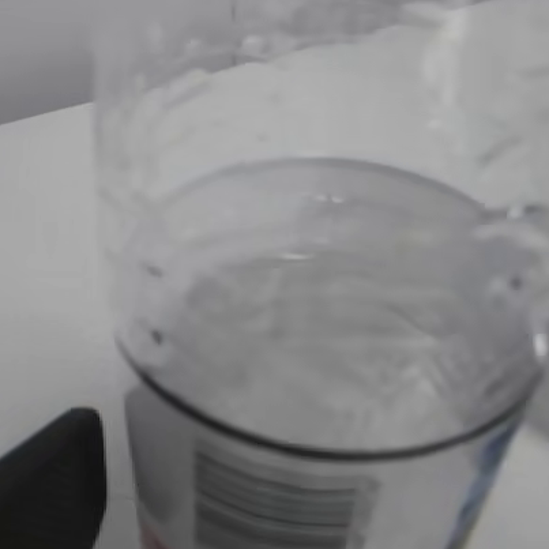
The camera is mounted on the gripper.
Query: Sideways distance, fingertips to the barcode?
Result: left: 0.9cm
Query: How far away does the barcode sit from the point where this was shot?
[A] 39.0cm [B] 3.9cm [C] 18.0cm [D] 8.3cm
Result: D
